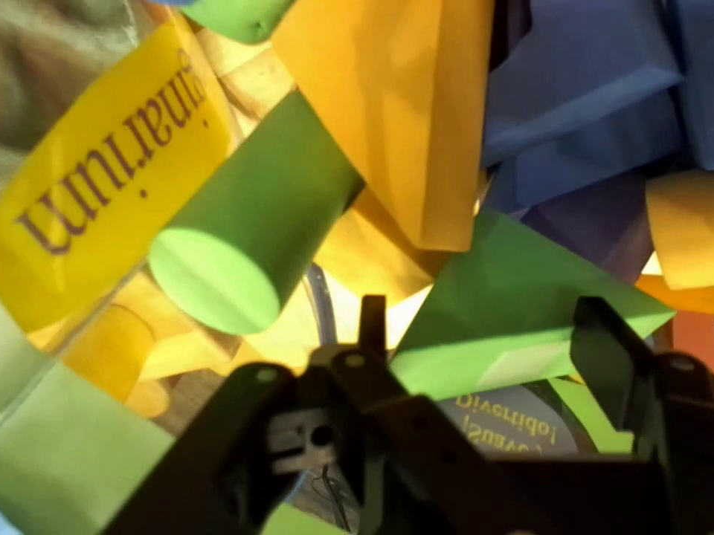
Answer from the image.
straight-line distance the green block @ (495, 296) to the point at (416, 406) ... 6.9 cm
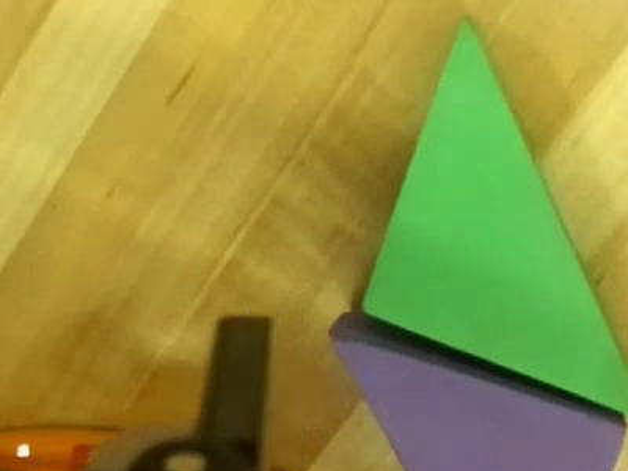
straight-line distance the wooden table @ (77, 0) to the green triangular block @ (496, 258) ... 13.5 cm
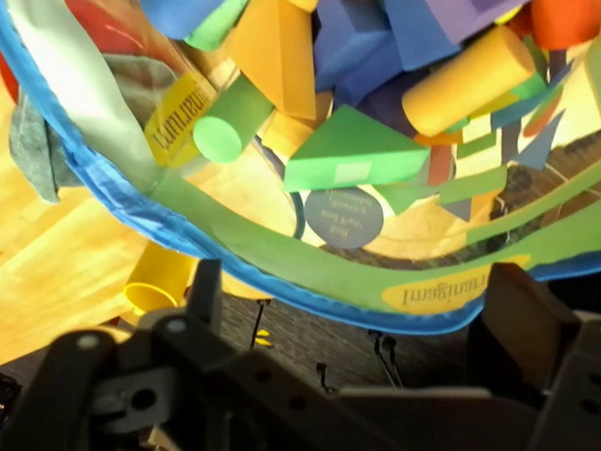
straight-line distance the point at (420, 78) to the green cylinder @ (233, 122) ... 14.1 cm
